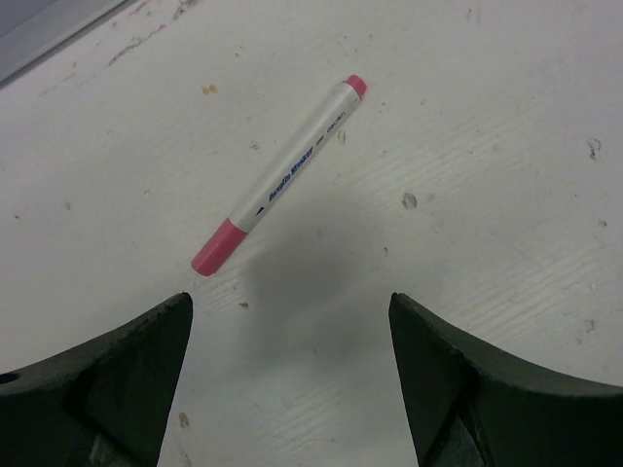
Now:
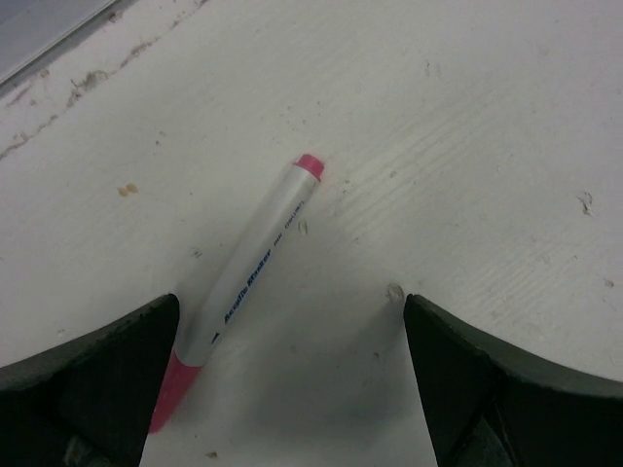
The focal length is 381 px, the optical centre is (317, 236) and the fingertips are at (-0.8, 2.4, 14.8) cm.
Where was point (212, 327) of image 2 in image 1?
[259, 202]
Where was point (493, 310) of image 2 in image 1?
[488, 228]
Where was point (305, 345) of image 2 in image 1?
[329, 231]
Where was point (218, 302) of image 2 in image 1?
[266, 184]
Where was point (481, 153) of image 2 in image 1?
[504, 93]
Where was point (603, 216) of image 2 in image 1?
[607, 162]
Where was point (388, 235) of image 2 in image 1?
[411, 153]
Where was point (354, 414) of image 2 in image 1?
[361, 294]
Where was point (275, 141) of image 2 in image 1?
[330, 63]
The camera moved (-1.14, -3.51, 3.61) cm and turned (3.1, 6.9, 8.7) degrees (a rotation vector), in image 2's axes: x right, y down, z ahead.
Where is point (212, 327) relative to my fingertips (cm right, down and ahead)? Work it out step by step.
Same point in image 1: (259, 202)
Lens distortion: small
Without the rotation = (259, 202) rotated by (-3.1, -6.9, -8.7) degrees = (208, 235)
Parallax in y = 235 - 327 = -92 px
Pixels from centre = 235 - 236 = -1 px
Depth = (focal length * move down - pixels from centre * move ahead) / parallax = (381 * (-3.51) - (-1) * 3.61) / (-92) = (-1337.31 - (-3.61)) / (-92) = -1333.7 / (-92) = 14.5 cm
Right of the camera = (x - centre x) * depth / focal length = (212 - 317) * 14.5 / 381 = -4.0 cm
Down from the camera = (y - centre y) * depth / focal length = (327 - 236) * 14.5 / 381 = 3.5 cm
From the fingertips = (right, down, depth) - fingertips = (-4.0, 3.5, 14.5) - (-0.8, 2.4, 14.8) = (-3.2, 1.1, -0.3) cm
If I closed now, would that point be between the fingertips? maybe
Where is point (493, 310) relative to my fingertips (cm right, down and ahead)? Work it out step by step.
Same point in image 1: (488, 228)
Lens distortion: small
Without the rotation = (488, 228) rotated by (-3.1, -6.9, -8.7) degrees = (434, 227)
Parallax in y = 227 - 310 = -83 px
Pixels from centre = 227 - 236 = -9 px
Depth = (focal length * move down - pixels from centre * move ahead) / parallax = (381 * (-3.51) - (-9) * 3.61) / (-83) = (-1337.31 - (-32.49)) / (-83) = -1304.82 / (-83) = 15.7 cm
Right of the camera = (x - centre x) * depth / focal length = (493 - 317) * 15.7 / 381 = 7.3 cm
Down from the camera = (y - centre y) * depth / focal length = (310 - 236) * 15.7 / 381 = 3.0 cm
From the fingertips = (right, down, depth) - fingertips = (7.3, 3.0, 15.7) - (-0.8, 2.4, 14.8) = (8.1, 0.6, 0.9) cm
If I closed now, would that point be between the fingertips? no
